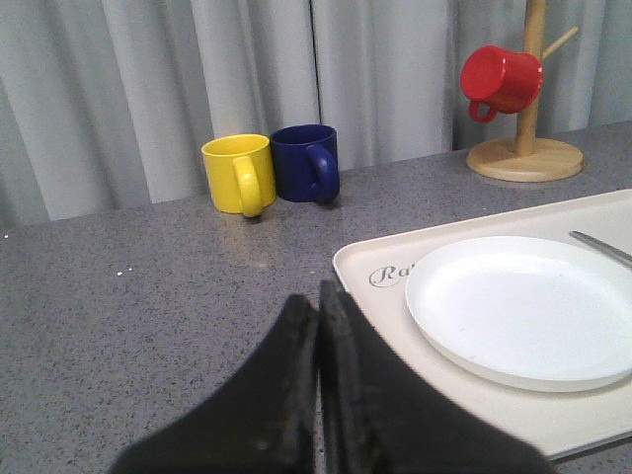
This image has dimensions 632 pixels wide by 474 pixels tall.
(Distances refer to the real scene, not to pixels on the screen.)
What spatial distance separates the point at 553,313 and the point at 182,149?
0.504 metres

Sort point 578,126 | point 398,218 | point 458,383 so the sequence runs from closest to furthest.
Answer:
point 458,383 → point 398,218 → point 578,126

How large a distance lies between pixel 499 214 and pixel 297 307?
18.36 inches

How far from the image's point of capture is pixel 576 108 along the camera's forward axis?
0.767m

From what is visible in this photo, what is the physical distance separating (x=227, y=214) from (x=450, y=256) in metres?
0.300

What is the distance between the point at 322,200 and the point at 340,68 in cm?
18.8

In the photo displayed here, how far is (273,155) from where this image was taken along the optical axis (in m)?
0.635

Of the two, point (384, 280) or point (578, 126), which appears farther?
point (578, 126)

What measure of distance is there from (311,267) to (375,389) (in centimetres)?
42.3

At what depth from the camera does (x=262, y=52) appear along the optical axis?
65.7cm

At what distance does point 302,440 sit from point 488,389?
0.295m

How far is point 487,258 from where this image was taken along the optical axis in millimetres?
461

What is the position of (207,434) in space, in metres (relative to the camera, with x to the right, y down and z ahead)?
(-0.014, 0.028, 0.062)

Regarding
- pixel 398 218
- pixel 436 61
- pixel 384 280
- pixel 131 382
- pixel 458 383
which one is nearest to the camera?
pixel 458 383

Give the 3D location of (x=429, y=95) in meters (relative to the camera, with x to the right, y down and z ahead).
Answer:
(0.162, -0.173, 0.703)

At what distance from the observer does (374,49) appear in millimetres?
675

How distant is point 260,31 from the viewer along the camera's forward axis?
0.644 meters

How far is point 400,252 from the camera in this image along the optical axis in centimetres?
49.9

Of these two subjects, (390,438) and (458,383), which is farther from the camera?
(458,383)

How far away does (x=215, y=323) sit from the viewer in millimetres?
428

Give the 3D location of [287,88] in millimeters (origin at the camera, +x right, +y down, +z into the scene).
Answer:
(-40, -173, 662)

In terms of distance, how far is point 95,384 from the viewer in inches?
14.82
